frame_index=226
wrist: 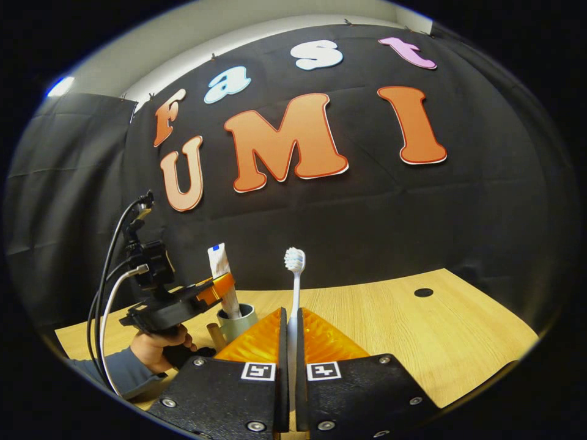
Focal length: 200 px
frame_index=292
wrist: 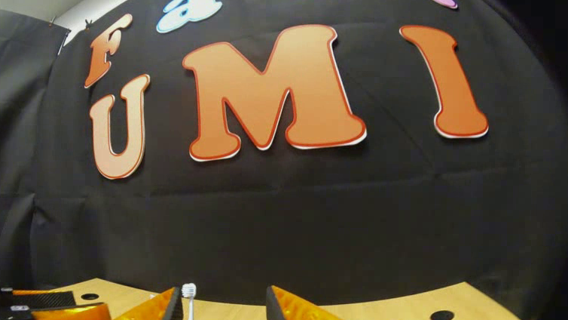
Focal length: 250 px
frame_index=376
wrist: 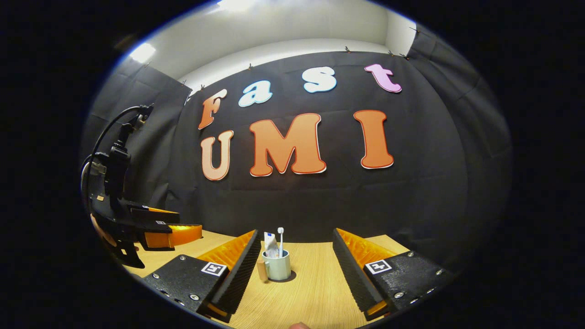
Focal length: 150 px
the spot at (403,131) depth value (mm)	513
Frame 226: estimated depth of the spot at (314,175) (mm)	536
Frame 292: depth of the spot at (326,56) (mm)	452
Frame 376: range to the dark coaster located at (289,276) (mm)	341
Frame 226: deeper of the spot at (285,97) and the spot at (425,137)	spot at (285,97)
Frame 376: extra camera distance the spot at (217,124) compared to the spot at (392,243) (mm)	388
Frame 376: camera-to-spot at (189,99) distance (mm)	914
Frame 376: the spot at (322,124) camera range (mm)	620
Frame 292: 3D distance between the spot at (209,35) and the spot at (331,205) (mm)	540
